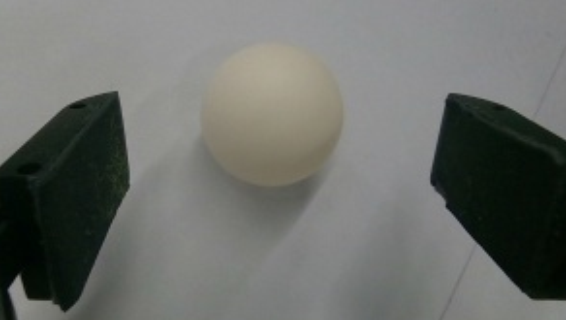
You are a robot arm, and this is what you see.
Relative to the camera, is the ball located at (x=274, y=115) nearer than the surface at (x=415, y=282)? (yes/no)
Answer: Yes.
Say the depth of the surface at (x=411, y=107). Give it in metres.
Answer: About 0.162 metres.
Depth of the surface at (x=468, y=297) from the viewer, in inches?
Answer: About 5.3 inches.
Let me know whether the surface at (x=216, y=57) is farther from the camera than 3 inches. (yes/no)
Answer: Yes.
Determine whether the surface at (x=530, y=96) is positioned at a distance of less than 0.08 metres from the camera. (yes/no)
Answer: No.
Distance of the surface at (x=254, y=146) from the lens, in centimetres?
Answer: About 10.6 centimetres.
